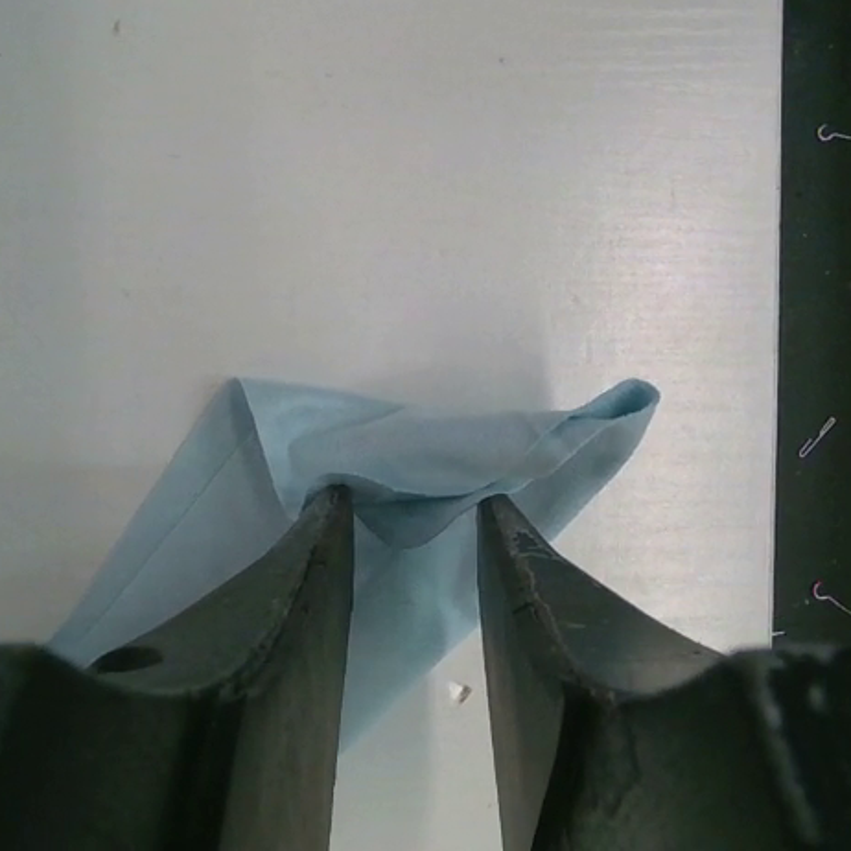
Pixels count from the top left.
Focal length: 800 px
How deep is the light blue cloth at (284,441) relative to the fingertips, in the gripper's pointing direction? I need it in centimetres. 1.7 cm.
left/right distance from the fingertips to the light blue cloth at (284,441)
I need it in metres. Left by 0.026 m.
